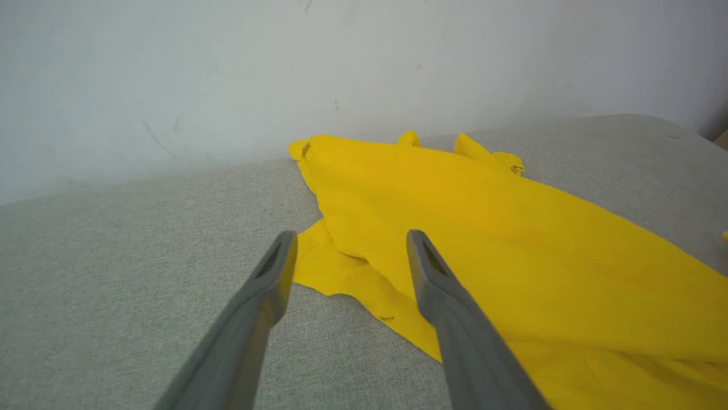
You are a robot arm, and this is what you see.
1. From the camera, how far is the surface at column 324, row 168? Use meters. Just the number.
0.313
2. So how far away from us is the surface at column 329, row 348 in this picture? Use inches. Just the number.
6.9
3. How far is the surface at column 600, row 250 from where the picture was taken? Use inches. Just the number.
8.2
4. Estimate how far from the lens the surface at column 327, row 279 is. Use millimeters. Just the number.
208
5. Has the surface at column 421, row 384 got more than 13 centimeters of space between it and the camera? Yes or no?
yes
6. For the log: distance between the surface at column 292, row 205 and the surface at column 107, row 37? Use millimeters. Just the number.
296
